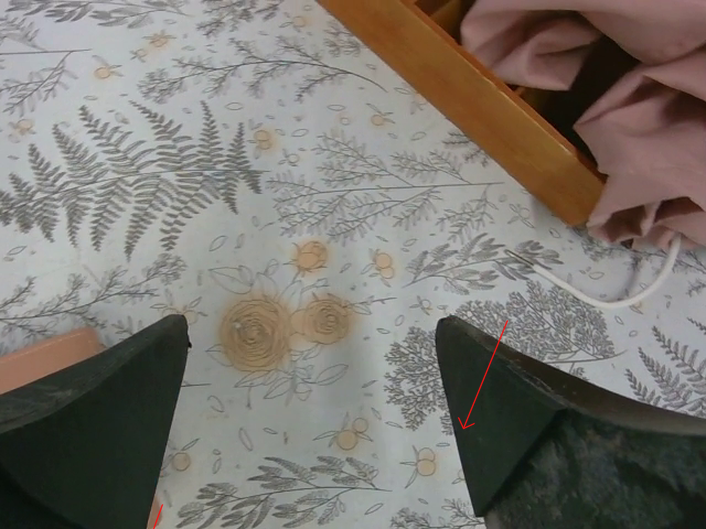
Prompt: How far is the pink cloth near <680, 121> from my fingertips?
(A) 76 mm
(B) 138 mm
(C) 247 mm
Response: (C)

